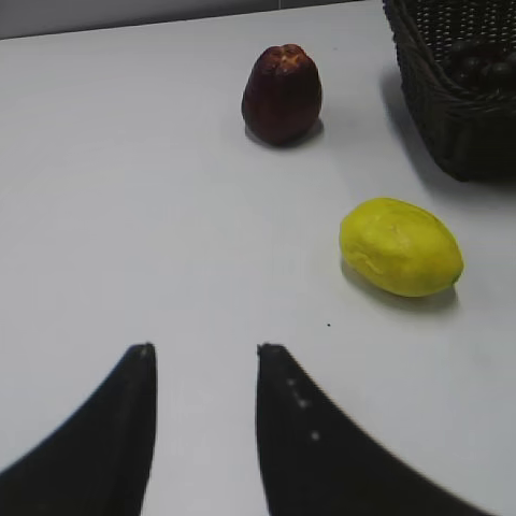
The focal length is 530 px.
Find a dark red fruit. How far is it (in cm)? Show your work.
Location: (282, 94)
Endpoints: (281, 45), (281, 146)
Apparent size = 146 - 45 = 101 px
Actual size ≈ 8.4 cm
Distance from the camera = focal length * actual size / apparent size = 530 * 8.4 / 101 = 44.1 cm
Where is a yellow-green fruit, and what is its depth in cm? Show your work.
Location: (400, 245)
Endpoints: (381, 289), (421, 208)
Apparent size = sqrt((421 - 381)^2 + (289 - 208)^2) = 90 px
Actual size ≈ 5.9 cm
Distance from the camera = focal length * actual size / apparent size = 530 * 5.9 / 90 = 34.7 cm
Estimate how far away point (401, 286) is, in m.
0.341
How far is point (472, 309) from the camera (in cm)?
35.7
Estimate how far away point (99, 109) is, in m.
0.530
